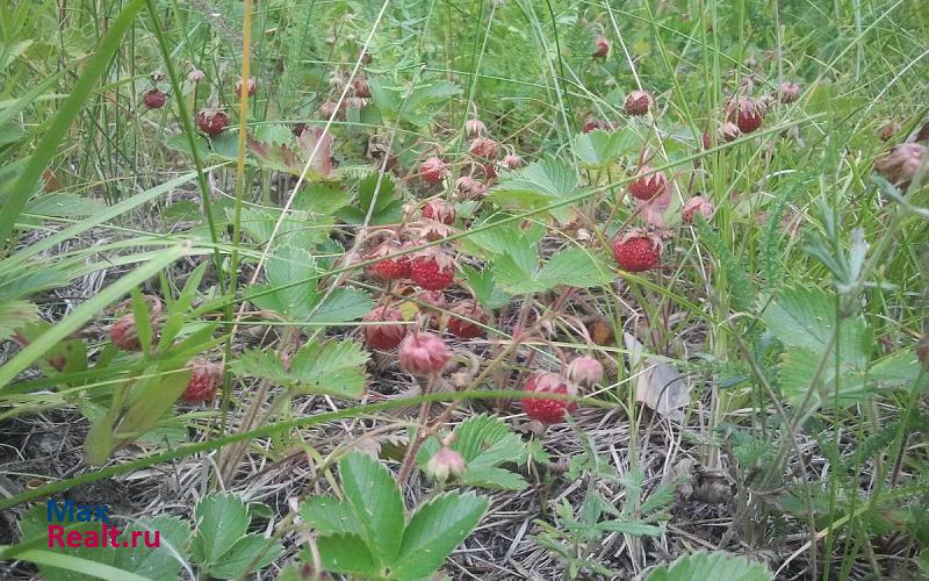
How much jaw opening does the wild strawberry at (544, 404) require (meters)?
0.014 m
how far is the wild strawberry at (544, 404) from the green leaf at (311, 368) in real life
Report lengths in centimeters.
6.5 cm
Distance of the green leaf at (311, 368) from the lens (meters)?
0.355 m
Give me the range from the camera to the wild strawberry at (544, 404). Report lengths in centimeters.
35.0 cm
